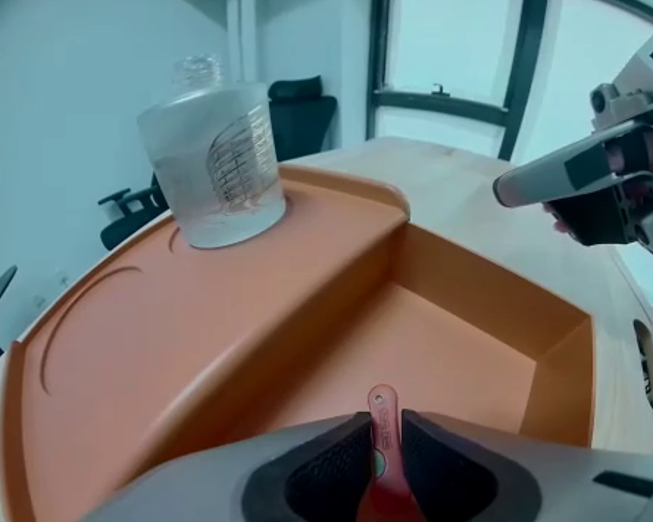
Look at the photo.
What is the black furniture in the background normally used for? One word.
Sitting
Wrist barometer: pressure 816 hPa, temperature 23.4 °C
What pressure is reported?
The reported pressure is 816 hPa.
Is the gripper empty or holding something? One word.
Holding
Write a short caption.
A robot gripper holds a red-handled item over an orange tray with a clear bottle on its raised side.
What's the depth of the orange box at (344, 271) in this frame?
Around 101 millimetres.
